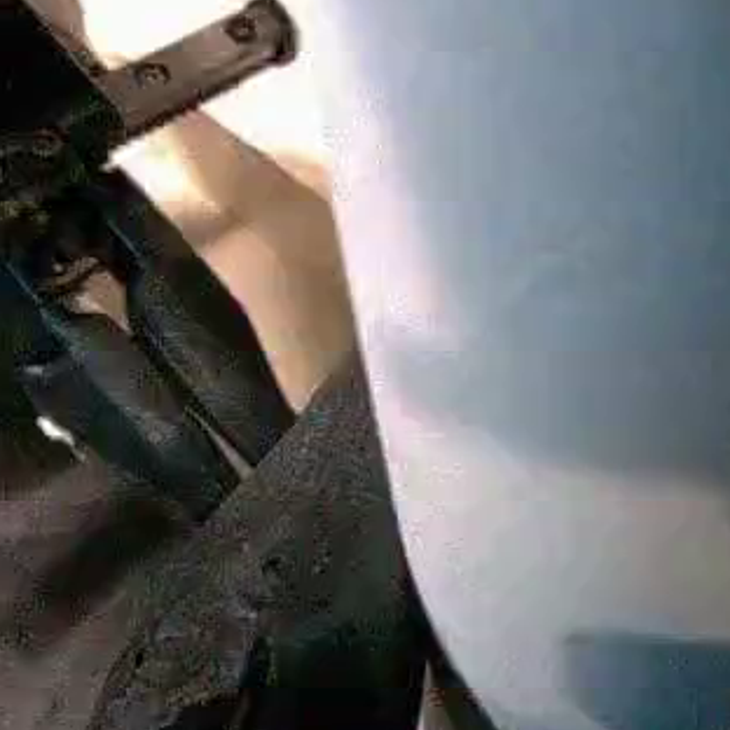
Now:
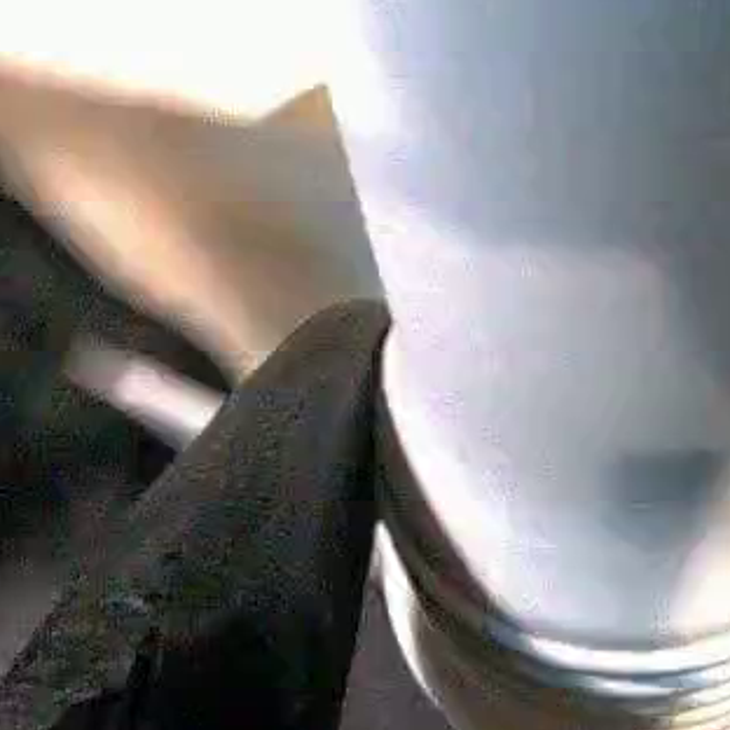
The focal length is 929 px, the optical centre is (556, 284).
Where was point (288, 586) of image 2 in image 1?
on the gripper
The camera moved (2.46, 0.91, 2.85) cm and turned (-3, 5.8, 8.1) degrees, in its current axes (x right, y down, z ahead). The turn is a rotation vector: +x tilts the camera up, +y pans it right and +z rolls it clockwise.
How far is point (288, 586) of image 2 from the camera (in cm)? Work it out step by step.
In image 1: it moves with the camera, so can't triangulate
Estimated depth ≈ 6.6 cm
